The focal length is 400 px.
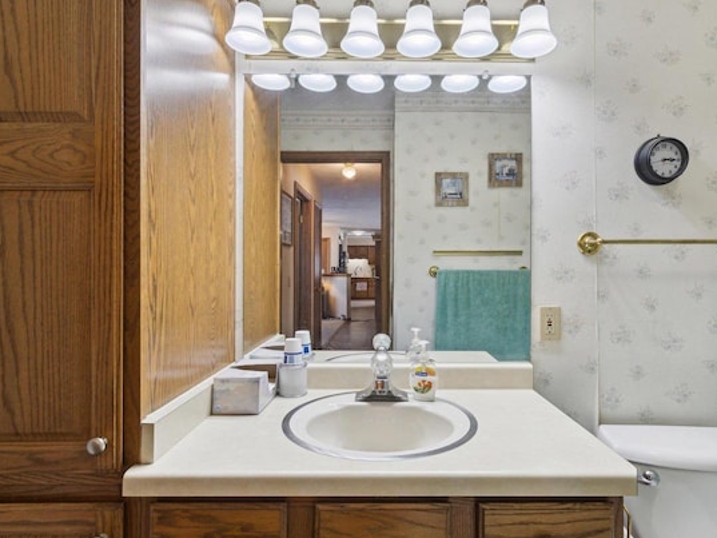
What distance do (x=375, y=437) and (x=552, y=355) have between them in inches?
25.2

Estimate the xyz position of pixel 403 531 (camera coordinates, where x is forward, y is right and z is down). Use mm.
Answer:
(747, 87, 496)

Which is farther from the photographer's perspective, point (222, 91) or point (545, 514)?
point (222, 91)

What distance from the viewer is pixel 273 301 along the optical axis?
4.76 feet

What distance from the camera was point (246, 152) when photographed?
4.55ft

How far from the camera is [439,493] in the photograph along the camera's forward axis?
74 centimetres

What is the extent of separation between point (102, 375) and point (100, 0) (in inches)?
28.7

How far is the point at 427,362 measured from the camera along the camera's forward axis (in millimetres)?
1159

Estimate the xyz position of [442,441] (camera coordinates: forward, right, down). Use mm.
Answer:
(964, 207, 421)

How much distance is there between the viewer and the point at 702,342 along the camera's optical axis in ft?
4.06

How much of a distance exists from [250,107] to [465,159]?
0.75 metres

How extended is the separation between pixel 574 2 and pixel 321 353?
4.74 feet

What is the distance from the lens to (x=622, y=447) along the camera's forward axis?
1059mm

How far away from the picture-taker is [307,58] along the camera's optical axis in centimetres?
134

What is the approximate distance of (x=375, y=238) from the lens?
55.5 inches

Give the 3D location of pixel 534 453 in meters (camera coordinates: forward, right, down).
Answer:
(0.81, 0.37, 0.38)

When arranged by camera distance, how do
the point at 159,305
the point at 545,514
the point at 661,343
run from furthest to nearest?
the point at 661,343, the point at 159,305, the point at 545,514

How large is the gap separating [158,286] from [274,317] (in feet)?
1.97

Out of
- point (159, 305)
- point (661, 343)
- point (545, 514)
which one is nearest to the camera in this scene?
point (545, 514)

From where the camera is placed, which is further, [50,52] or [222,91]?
[222,91]

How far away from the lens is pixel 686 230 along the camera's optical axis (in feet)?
4.08

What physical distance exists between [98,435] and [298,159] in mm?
995

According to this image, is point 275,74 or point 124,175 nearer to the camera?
point 124,175
